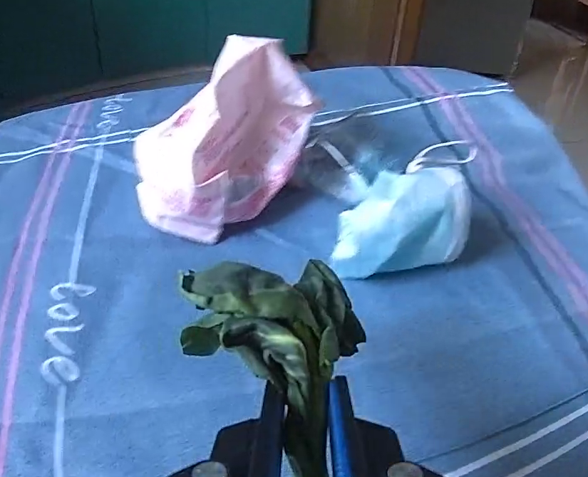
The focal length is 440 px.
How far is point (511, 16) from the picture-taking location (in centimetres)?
169.9

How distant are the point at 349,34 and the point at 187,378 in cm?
149.5

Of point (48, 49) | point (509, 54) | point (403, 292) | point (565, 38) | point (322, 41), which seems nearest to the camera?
point (403, 292)

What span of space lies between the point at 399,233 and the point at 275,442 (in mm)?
151

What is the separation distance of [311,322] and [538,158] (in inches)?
12.85

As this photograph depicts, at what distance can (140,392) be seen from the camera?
0.614ft

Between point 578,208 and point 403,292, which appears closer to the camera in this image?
point 403,292

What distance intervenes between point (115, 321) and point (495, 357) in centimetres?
20.3

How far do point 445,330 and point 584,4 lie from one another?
5.46 m

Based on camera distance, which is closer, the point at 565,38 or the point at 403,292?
the point at 403,292

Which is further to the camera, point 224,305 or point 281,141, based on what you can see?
point 281,141

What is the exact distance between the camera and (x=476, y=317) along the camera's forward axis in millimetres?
227

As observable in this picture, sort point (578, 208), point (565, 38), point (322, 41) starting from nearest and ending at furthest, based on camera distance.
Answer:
point (578, 208), point (322, 41), point (565, 38)

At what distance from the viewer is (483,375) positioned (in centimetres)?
20.1

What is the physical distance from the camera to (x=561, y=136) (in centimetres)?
155.2

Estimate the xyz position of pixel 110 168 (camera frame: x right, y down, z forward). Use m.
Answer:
(-0.143, -0.057, 0.319)

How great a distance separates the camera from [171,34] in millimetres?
1521

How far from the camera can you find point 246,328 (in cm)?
11.9

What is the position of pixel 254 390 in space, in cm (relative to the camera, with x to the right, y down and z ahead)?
(-1.9, 6.9, 19.2)

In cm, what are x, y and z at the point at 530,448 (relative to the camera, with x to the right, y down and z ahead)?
(11.4, 9.8, 17.0)

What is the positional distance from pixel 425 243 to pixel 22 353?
224 millimetres

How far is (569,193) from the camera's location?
329 mm

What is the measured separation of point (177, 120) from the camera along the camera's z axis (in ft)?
0.81
